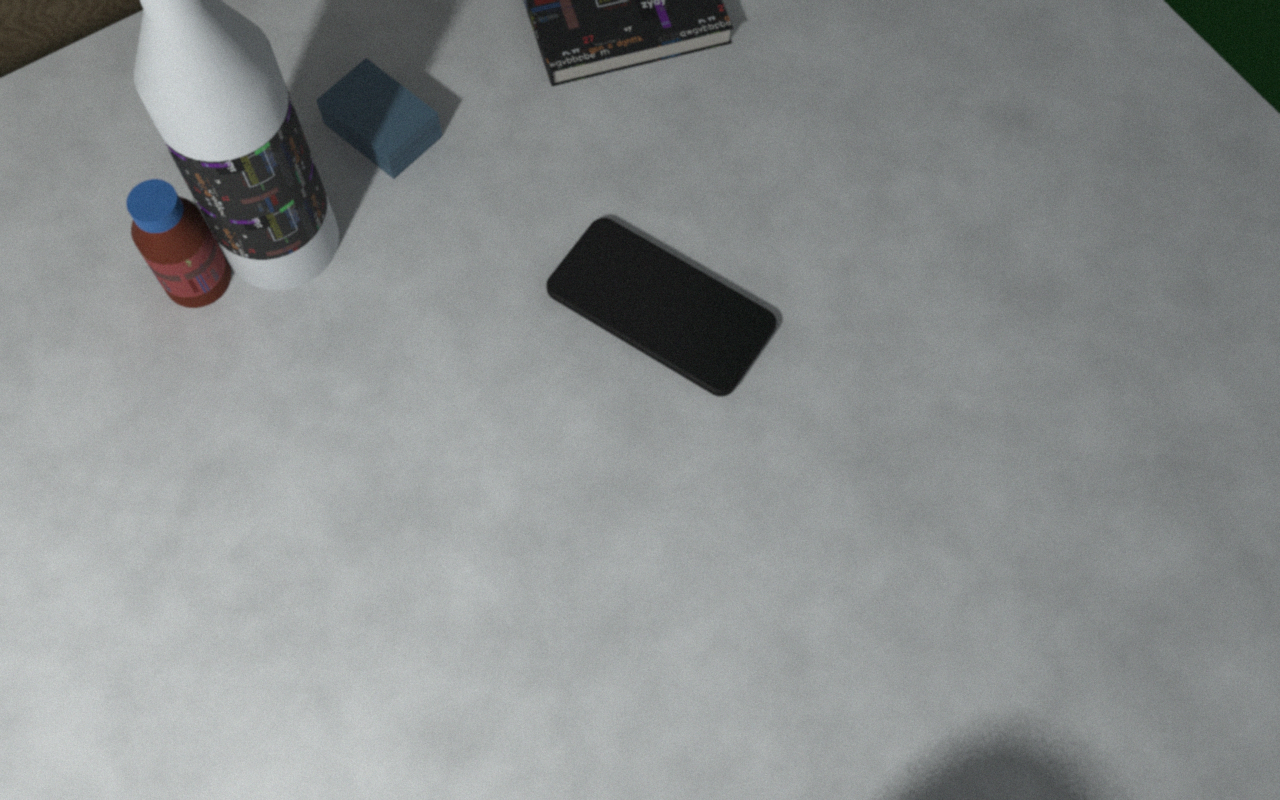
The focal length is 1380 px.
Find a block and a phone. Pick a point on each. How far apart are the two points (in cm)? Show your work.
Block: at (380, 118), depth ~ 93.2 cm
Phone: at (662, 306), depth ~ 89.7 cm
Offset across the image ~ 23.0 cm
Depth offset = 93.2 - 89.7 = 3.5 cm
Distance = sqrt(offset across the image**2 + depth offset**2) = sqrt(23.0**2 + 3.5**2) = 23.3 cm
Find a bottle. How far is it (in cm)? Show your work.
Location: (177, 244)
Edge pixels: (146, 261), (206, 225)
Apparent size = sqrt((206 - 146)**2 + (261 - 225)**2) = 70 px
Physical size ~ 4.2 cm
Depth = focal length * physical size / apparent size = 1380 * 4.2 / 70 = 82.8 cm
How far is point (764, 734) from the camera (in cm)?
79.3
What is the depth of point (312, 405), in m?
0.876
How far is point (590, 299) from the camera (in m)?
0.898
